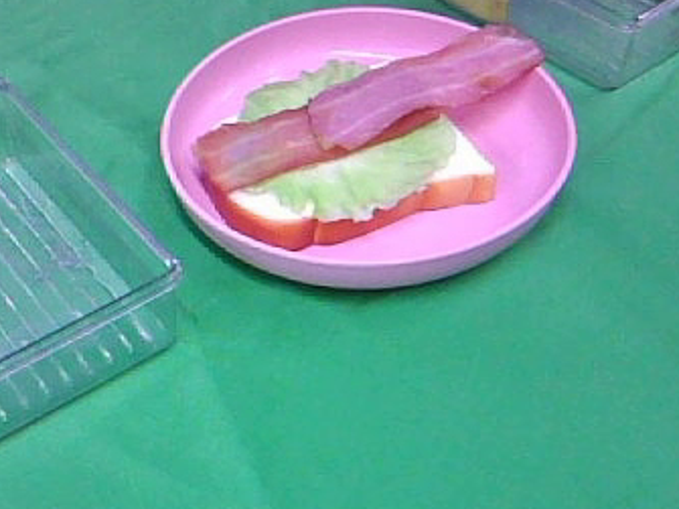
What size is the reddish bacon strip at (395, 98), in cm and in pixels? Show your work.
True size ≈ 19.1 cm
Endpoints: (204, 170), (536, 46)
Size in pixels = sqrt((536 - 204)^2 + (170 - 46)^2) = 354 px
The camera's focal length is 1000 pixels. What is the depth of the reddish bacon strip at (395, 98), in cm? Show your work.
Distance = focal length * true size / size in pixels = 1000 * 19.1 / 354 = 54.0 cm
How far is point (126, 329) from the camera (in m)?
0.45
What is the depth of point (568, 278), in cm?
48.2
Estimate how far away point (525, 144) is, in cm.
52.8
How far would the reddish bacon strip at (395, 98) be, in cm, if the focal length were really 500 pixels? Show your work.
Distance = focal length * true size / size in pixels = 500 * 19.1 / 354 = 27.0 cm
